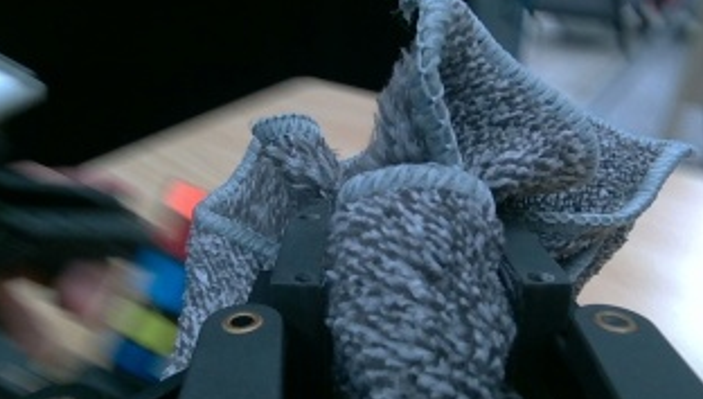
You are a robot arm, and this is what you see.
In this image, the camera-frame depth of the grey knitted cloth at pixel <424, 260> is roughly 0.076 meters.
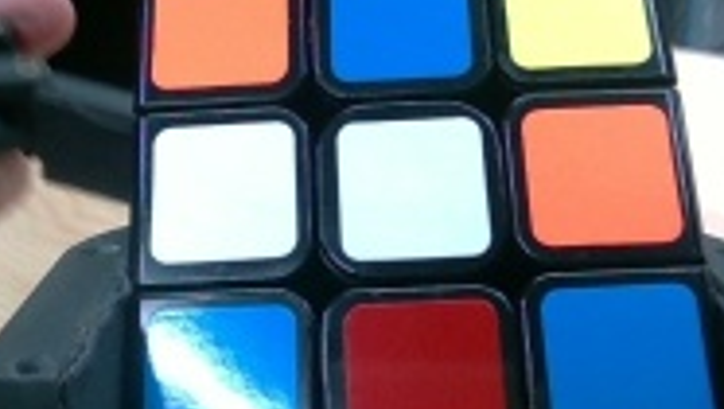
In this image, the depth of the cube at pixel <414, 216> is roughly 0.087 meters.
